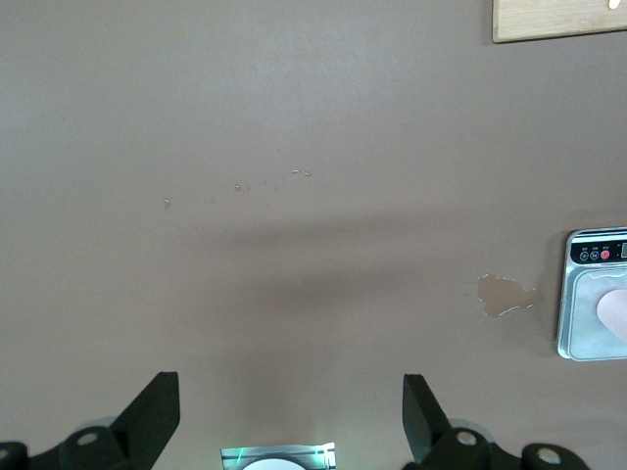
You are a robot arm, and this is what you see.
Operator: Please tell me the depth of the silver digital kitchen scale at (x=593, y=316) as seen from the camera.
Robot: about 54.0 centimetres
